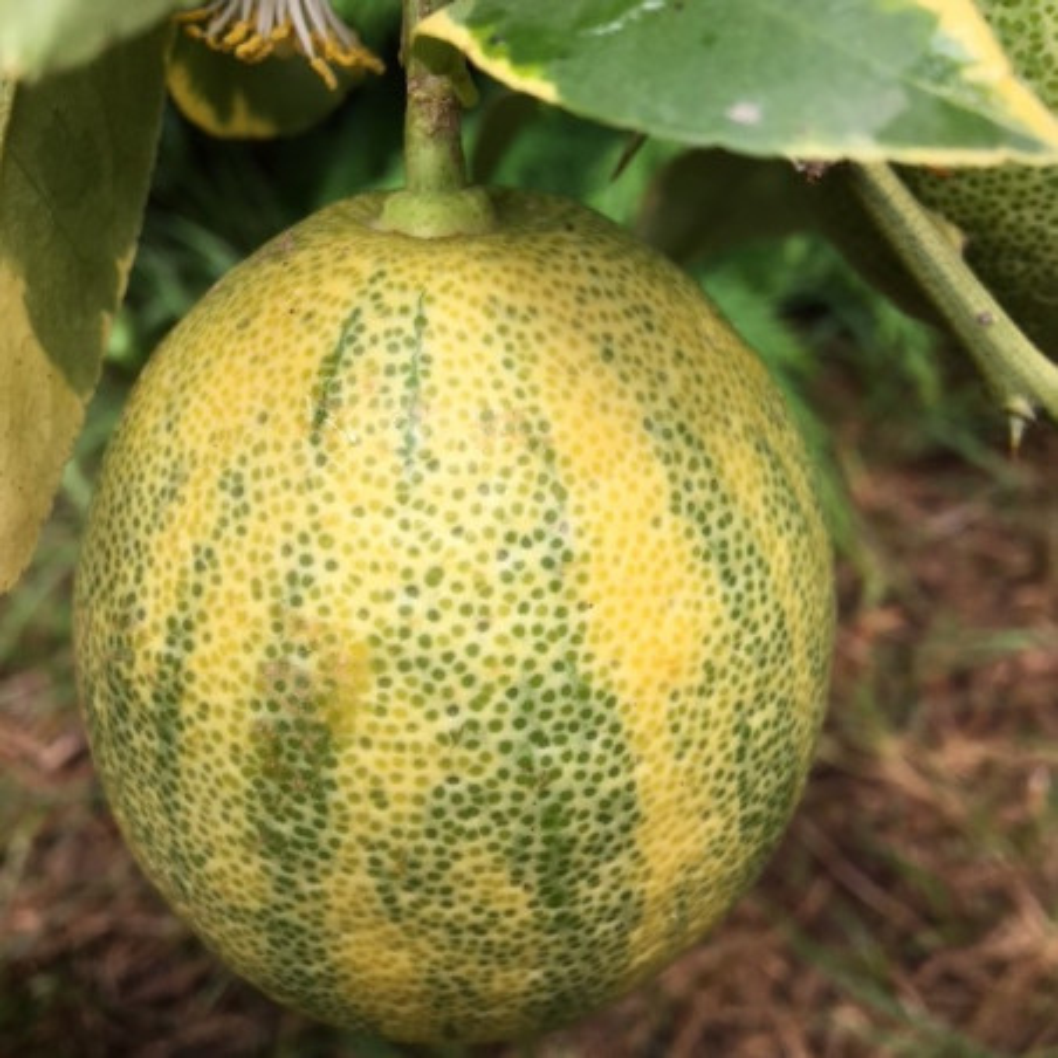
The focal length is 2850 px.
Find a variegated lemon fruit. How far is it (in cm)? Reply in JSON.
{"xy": [455, 621], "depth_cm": 23.8}
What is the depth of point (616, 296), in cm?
25.1
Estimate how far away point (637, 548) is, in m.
0.243
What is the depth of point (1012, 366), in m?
0.248
